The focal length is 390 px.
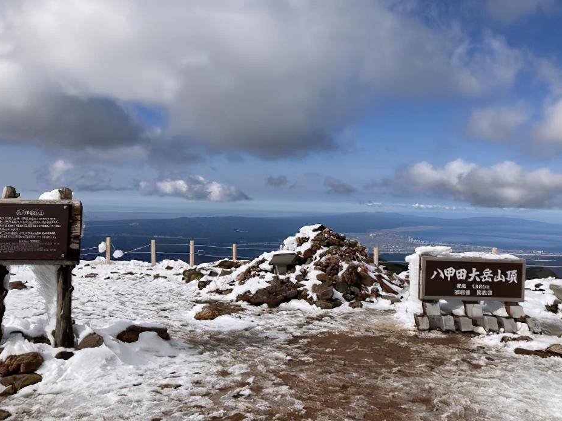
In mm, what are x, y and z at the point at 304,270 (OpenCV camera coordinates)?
(808, 2062, 13463)

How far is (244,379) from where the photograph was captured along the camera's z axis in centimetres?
584

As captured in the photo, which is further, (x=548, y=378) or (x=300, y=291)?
(x=300, y=291)

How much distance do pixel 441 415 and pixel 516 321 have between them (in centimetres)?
565

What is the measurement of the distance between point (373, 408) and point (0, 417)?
4447 mm

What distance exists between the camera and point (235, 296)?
493 inches

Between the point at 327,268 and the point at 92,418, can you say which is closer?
the point at 92,418

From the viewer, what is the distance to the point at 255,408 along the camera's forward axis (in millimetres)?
4875

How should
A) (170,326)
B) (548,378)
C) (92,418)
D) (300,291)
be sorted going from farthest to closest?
(300,291), (170,326), (548,378), (92,418)

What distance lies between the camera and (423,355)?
7.23m

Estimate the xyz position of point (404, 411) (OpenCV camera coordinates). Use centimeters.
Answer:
(155, 252, 488)

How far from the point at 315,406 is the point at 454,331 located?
211 inches

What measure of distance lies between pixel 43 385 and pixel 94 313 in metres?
4.53

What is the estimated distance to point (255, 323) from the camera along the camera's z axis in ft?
31.0

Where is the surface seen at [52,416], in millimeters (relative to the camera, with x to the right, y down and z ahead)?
(-2707, 2447, 4691)

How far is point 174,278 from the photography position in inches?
653

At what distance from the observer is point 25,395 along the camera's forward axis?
17.0 ft

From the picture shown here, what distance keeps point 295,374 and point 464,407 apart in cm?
239

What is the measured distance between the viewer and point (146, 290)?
13753mm

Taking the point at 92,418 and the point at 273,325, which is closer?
the point at 92,418

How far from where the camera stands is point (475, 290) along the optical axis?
30.5ft

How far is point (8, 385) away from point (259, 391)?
11.2ft

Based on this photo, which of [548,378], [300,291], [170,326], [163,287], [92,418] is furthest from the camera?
[163,287]
